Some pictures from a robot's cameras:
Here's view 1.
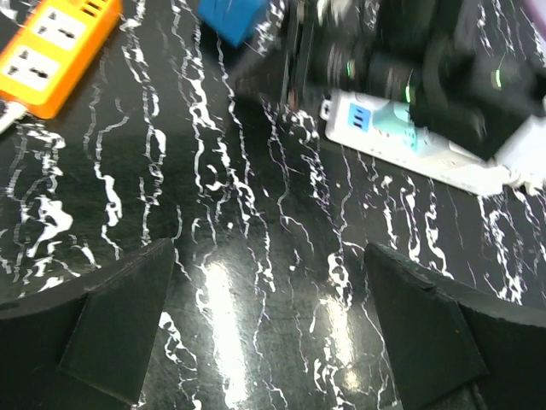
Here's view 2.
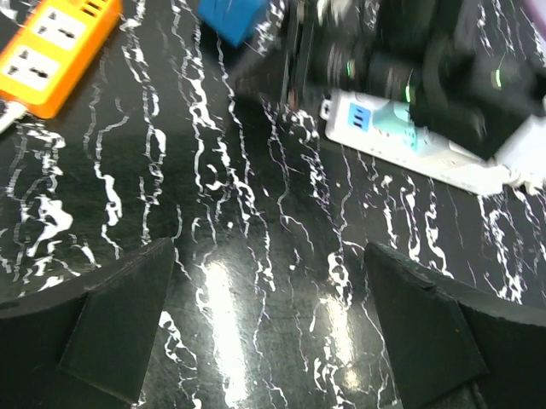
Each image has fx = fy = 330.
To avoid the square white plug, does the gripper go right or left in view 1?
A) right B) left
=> A
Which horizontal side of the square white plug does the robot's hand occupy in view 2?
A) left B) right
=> B
